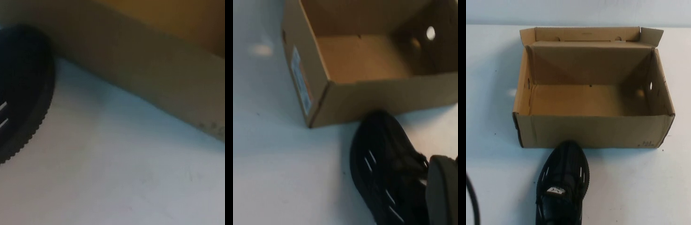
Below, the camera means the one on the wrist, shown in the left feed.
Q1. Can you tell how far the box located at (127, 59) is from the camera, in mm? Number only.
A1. 366

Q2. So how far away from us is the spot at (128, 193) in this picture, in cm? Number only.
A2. 39.2

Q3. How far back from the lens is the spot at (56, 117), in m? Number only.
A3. 0.419

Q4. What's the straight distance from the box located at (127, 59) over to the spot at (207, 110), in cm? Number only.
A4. 6.9

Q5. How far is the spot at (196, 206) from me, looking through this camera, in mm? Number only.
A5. 387

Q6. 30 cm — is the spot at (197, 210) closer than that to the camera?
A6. No.

